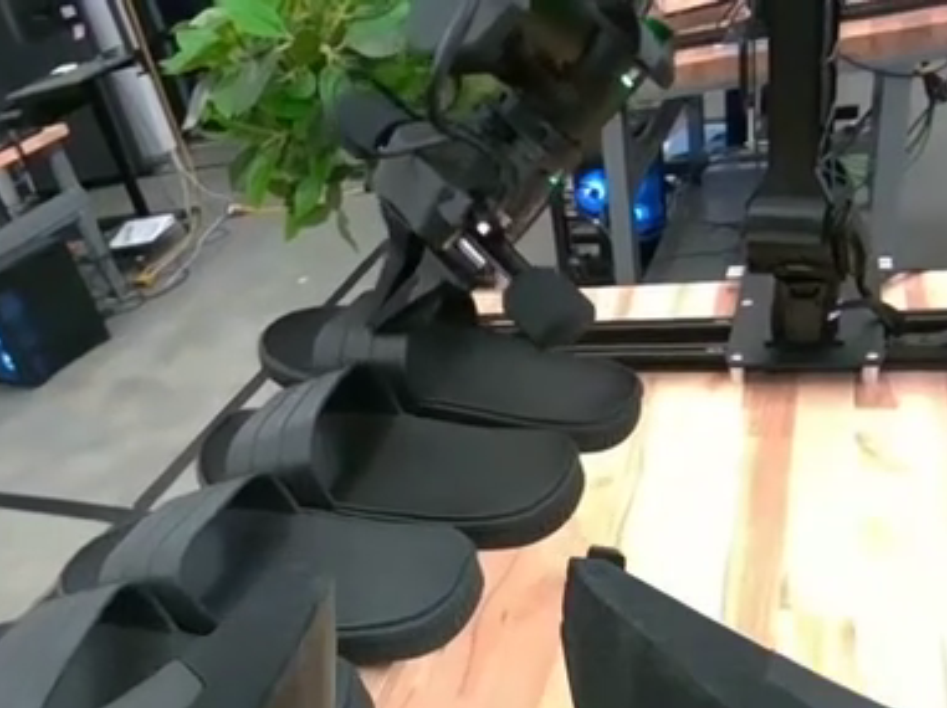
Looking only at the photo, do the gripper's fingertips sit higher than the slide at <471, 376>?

no

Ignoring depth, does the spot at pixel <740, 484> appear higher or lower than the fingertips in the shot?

higher

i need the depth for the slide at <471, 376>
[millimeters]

512

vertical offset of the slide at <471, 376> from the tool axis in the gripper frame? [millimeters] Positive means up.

-72

